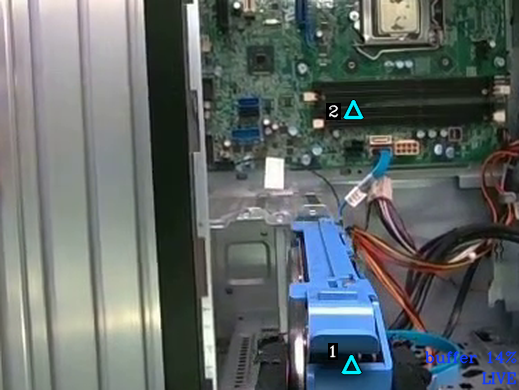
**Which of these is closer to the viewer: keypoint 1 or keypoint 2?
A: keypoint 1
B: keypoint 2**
A

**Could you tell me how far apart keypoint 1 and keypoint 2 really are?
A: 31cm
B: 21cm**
A

